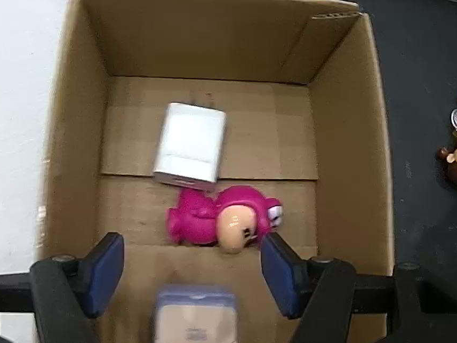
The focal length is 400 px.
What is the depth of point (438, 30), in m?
0.301
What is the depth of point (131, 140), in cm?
25.5
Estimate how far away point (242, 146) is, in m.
0.257
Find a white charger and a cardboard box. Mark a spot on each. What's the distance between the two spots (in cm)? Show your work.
White charger: at (193, 131), depth ≈ 23.5 cm
Cardboard box: at (291, 66), depth ≈ 24.9 cm
Offset across the image ≈ 7.7 cm
Depth offset = 24.9 - 23.5 = 1.4 cm
Distance = √(offset across the image² + depth offset²) = √(7.7² + 1.4²) = 7.8 cm
